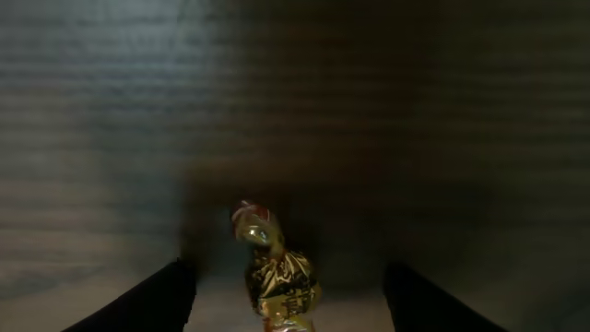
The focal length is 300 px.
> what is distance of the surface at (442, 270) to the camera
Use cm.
9.0 centimetres
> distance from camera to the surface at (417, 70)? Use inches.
2.6 inches
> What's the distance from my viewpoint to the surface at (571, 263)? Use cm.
9.0 centimetres
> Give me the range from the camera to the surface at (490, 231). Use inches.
3.3 inches
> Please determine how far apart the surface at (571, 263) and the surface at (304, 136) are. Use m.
0.090 metres
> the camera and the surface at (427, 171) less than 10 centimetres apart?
yes
